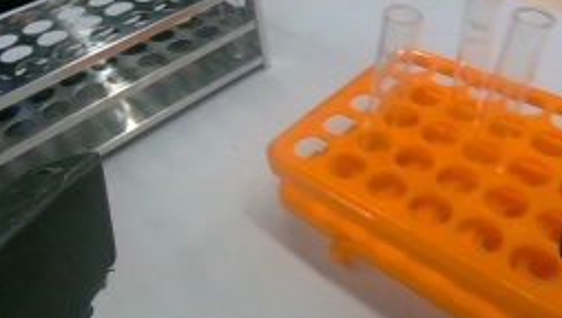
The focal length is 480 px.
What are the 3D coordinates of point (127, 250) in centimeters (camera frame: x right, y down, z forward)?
(-8.4, 5.0, 26.5)

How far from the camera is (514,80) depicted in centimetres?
19.1

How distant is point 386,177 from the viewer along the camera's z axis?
0.217 meters

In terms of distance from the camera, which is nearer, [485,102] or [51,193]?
[51,193]

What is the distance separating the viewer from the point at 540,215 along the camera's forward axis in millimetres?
188

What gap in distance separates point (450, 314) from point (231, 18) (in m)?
0.255

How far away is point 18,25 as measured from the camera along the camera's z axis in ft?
1.056

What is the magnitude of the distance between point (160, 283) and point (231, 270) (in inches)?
1.44

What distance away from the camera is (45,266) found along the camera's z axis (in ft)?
0.227

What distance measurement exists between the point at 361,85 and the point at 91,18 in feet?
0.593

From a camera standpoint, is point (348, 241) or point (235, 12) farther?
point (235, 12)

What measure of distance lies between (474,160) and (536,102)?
5.7cm

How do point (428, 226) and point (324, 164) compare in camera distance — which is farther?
point (324, 164)

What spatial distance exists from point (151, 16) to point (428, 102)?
0.180 metres

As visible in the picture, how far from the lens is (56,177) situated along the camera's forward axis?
7.7 centimetres

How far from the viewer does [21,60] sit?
287mm

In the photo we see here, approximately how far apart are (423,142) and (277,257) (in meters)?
0.094

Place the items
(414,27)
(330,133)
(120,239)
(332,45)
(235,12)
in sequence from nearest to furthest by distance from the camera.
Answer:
(414,27) → (330,133) → (120,239) → (235,12) → (332,45)

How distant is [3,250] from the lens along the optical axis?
6.2cm

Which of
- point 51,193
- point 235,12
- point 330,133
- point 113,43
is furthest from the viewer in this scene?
point 235,12

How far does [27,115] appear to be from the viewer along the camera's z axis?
0.979ft

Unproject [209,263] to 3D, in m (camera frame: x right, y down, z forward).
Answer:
(-0.037, 0.055, 0.251)

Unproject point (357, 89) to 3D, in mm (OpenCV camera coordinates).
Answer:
(43, -39, 267)
